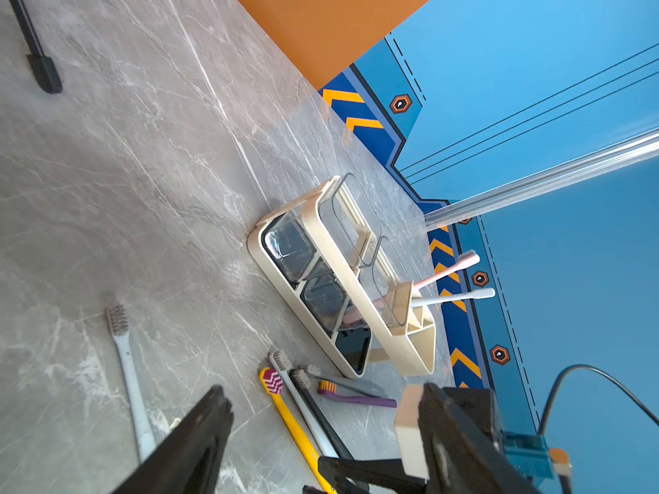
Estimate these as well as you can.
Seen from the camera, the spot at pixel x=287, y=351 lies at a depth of 31 cm.
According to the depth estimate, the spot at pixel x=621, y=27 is 47 cm from the camera.
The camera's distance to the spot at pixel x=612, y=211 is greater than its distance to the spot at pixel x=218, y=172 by 40 cm.
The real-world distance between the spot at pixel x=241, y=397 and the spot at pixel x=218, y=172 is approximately 21 cm.
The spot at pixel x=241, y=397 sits 25 cm from the camera.
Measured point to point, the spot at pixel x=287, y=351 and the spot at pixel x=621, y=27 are 73 cm apart.
